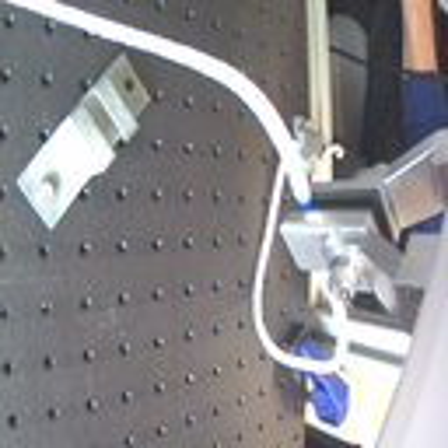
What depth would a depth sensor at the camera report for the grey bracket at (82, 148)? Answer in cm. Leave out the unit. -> 19.3
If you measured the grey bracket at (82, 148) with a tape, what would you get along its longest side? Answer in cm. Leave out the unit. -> 9.1
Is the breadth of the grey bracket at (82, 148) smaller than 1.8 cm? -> No
